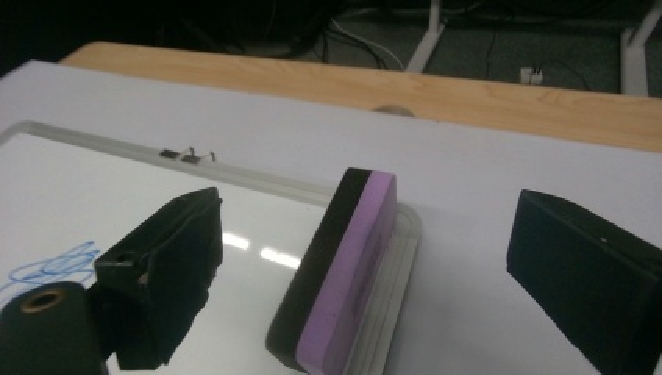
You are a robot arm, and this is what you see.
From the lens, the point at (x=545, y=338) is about 18.2 cm away.
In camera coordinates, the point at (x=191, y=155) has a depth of 29.8 cm.
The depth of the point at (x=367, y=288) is 19.0 cm.
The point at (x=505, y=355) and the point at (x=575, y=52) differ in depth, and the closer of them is the point at (x=505, y=355).
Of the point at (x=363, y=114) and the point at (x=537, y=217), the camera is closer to the point at (x=537, y=217).
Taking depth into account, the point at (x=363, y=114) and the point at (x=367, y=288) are 18.2 cm apart.
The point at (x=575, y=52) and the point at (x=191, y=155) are 157.7 cm apart.
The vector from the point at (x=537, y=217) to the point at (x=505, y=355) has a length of 13.5 cm.
